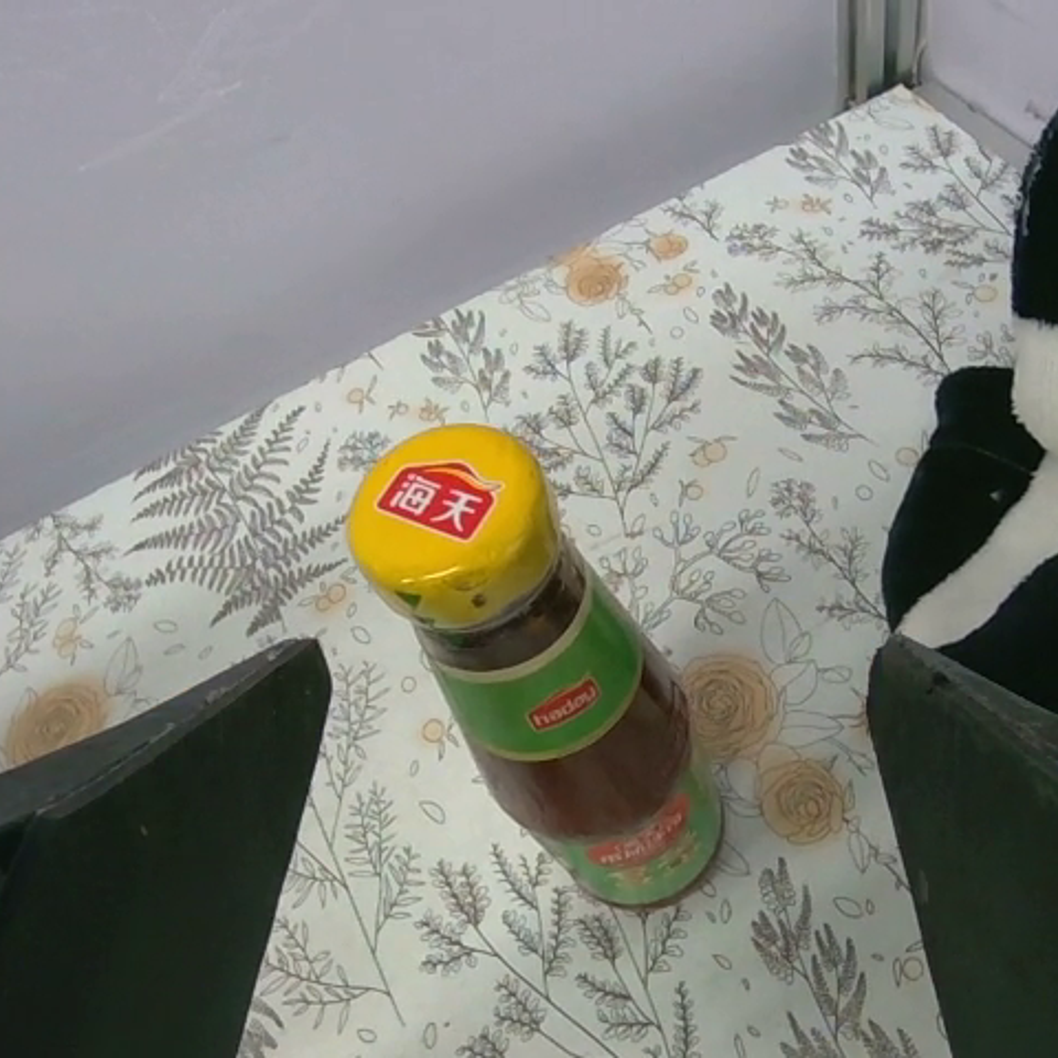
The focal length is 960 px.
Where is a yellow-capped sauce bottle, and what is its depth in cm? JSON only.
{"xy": [558, 684], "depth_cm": 17.4}
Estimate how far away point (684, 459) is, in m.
0.381
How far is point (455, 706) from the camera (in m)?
0.182
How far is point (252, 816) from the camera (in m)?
0.120
